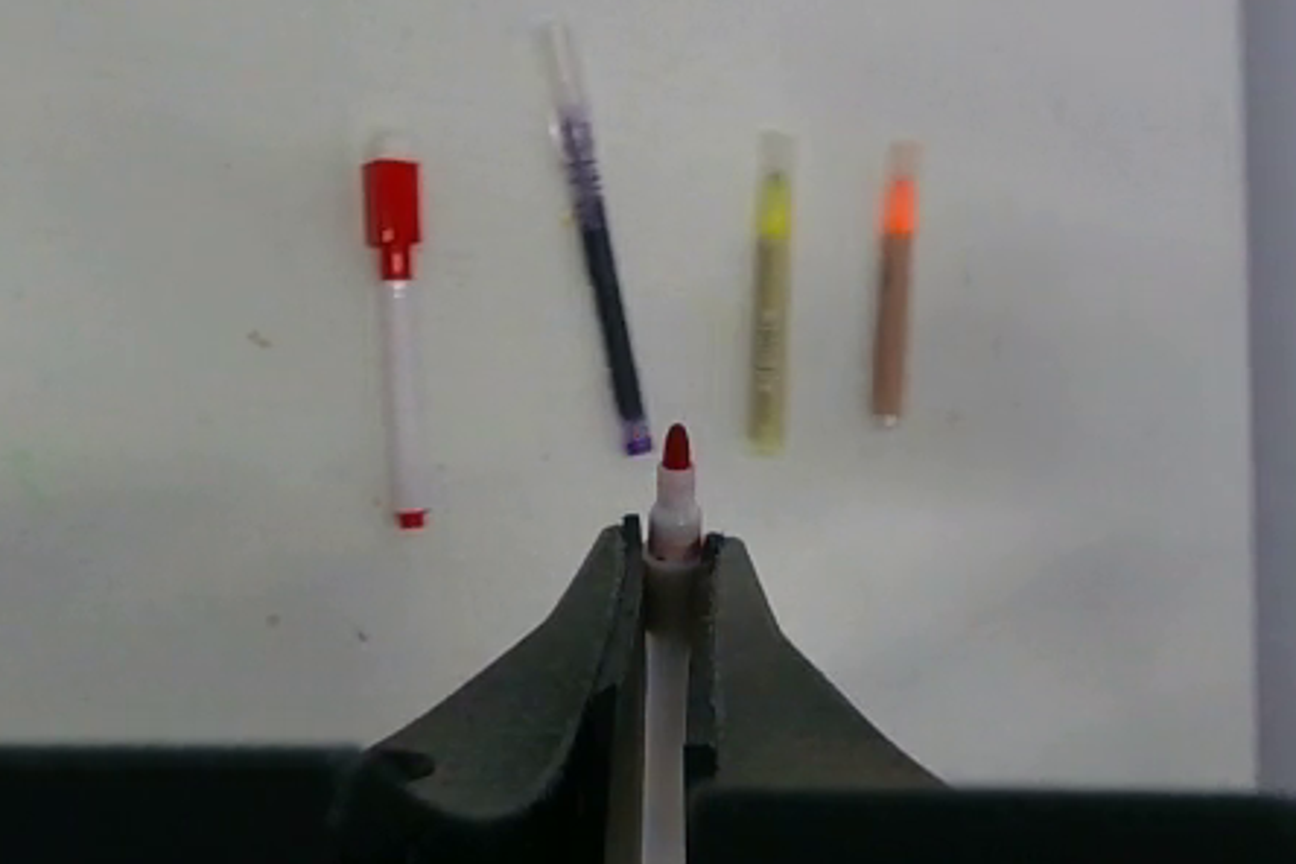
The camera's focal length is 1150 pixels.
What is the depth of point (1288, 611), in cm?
73.5
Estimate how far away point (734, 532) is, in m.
0.42
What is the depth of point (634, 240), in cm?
39.2
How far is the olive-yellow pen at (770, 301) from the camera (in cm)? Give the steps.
True span ~ 12.3 cm
Edges: (766, 453), (776, 133)
Span in the image = sqrt((776 - 766)**2 + (453 - 133)**2) = 320 px
Depth = focal length * true span / span in the image = 1150 * 12.3 / 320 = 44.2 cm
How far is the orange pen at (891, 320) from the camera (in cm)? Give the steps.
True span ~ 12.0 cm
Edges: (885, 421), (904, 145)
Span in the image = sqrt((904 - 885)**2 + (421 - 145)**2) = 277 px
Depth = focal length * true span / span in the image = 1150 * 12.0 / 277 = 49.8 cm
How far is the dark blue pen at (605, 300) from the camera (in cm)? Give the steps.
True span ~ 14.4 cm
Edges: (552, 25), (636, 454)
Span in the image = sqrt((636 - 552)**2 + (454 - 25)**2) = 437 px
Depth = focal length * true span / span in the image = 1150 * 14.4 / 437 = 37.9 cm
